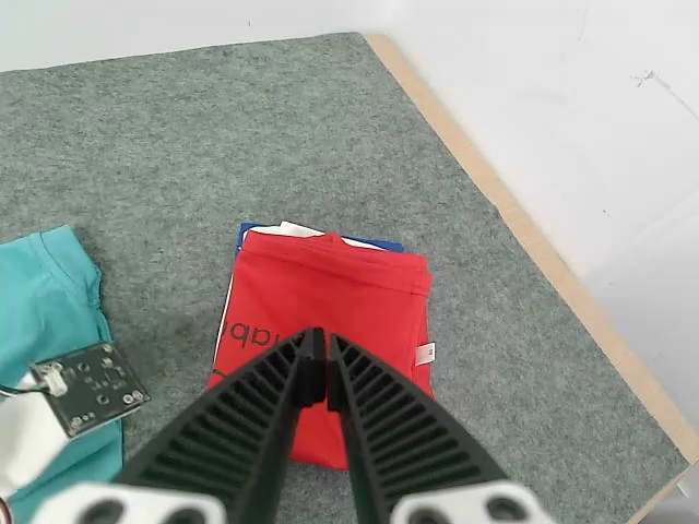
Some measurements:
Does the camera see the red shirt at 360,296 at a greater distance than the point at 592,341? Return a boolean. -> false
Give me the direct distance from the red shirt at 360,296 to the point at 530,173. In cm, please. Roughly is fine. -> approximately 28 centimetres
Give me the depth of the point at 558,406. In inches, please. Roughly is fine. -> approximately 17 inches
